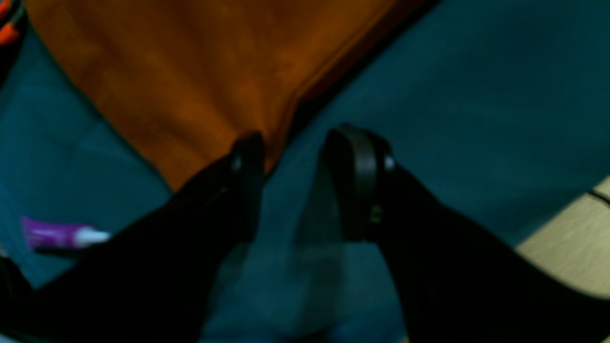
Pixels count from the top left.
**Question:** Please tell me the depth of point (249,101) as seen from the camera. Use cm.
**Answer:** 11.6

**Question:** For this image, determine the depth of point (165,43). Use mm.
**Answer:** 117

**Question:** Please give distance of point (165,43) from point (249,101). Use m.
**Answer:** 0.047

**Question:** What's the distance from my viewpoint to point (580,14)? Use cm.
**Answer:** 9.0

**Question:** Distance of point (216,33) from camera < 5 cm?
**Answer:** No.

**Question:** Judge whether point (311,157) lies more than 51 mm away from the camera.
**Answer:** Yes.

